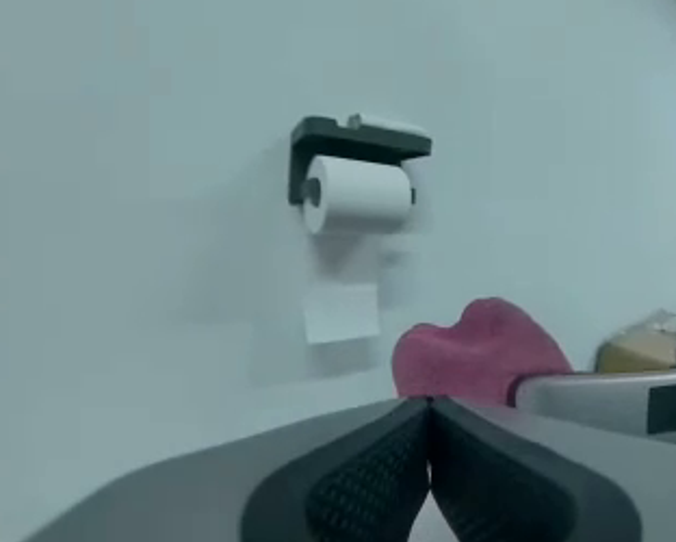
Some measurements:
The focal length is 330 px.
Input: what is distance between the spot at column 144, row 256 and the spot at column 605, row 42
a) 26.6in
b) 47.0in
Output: b
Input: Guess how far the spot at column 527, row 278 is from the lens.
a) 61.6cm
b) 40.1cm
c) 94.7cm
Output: a
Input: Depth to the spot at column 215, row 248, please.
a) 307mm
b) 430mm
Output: b
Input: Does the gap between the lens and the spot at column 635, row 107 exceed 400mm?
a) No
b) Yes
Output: b
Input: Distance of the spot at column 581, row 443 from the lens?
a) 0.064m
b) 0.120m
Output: a
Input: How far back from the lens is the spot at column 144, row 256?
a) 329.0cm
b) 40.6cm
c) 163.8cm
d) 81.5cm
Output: b
